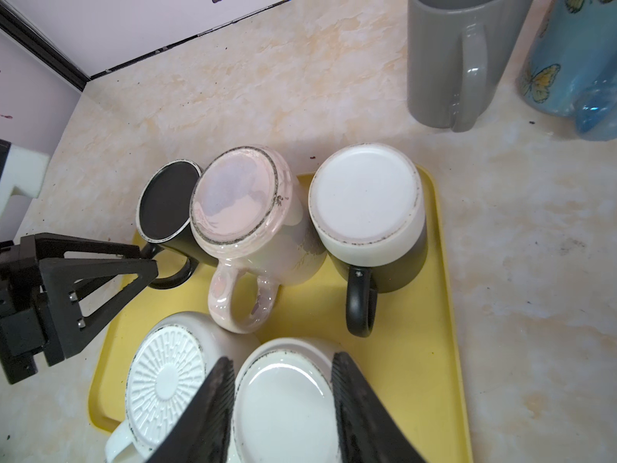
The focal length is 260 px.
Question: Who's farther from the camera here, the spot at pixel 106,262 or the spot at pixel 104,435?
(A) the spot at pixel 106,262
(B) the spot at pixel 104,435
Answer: B

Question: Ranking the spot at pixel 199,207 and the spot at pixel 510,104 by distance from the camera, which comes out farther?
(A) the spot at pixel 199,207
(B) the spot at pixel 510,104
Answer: B

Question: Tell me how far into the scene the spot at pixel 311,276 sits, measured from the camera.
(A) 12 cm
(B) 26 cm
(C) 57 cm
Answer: B

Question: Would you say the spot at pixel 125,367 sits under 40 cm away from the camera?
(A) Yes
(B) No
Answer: A

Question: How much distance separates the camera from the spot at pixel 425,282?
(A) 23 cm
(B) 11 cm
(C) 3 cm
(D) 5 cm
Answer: A

